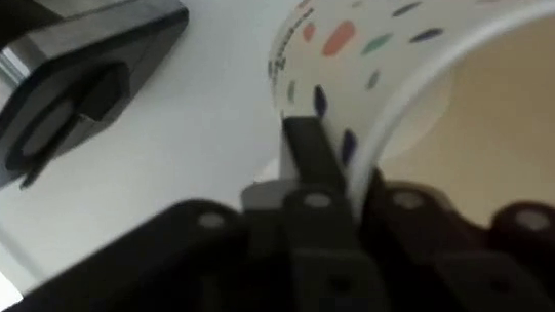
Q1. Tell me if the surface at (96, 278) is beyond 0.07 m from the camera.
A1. yes

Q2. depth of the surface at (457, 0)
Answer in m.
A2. 0.163 m

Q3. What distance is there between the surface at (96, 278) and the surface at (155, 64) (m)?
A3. 0.705 m

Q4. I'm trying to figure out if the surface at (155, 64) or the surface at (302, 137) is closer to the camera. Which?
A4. the surface at (302, 137)

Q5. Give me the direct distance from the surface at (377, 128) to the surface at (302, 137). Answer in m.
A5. 0.021 m

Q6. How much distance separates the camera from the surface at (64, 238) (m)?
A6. 0.963 m

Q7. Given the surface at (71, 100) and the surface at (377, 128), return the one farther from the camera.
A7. the surface at (71, 100)

